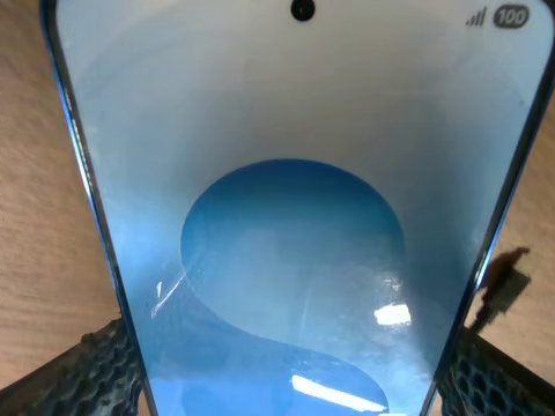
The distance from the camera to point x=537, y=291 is 16 centimeters.
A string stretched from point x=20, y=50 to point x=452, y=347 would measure 14 centimeters.
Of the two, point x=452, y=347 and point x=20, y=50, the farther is point x=20, y=50.
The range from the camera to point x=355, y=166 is 6 centimeters.
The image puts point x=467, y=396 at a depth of 8 centimeters.
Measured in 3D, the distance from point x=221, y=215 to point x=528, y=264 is 14 centimeters.
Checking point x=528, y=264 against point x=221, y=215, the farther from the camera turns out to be point x=528, y=264.
